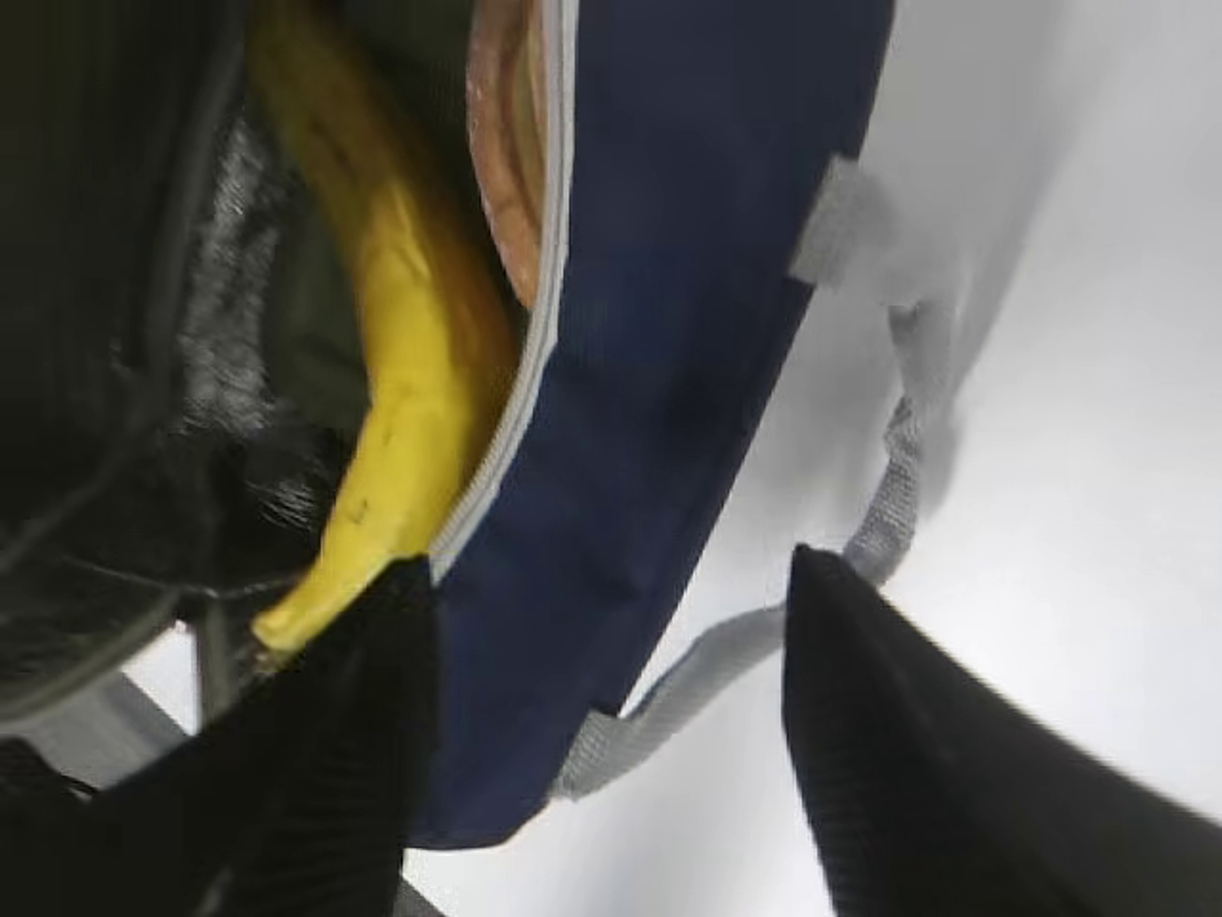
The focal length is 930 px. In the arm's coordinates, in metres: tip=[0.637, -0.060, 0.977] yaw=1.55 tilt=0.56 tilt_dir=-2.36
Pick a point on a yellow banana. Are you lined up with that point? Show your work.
Yellow banana: at (434, 323)
Spot straight below the gripper: (843, 474)
Gap right in the picture ≈ -0.089 m
Gap up in the picture ≈ 0.045 m
Picture right, in the arm's axes = (cos(yaw), sin(yaw)) = (cos(1.55), sin(1.55)) = (0.021, 1.000)
Picture up, in the arm's axes = (-sin(yaw), cos(yaw)) = (-1.000, 0.021)
Move = gap right × picture right + gap up × picture up = -0.089 × (0.021, 1.000) + 0.045 × (-1.000, 0.021) = (-0.047, -0.088) m
Goal = tip + move = (0.637, -0.060) + (-0.047, -0.088) = (0.590, -0.148) m
Length of the move = √((-0.047)² + (-0.088)²) = 0.100 m
Lined up (within 0.02 m)? 0.100 ≥ 0.02, so no
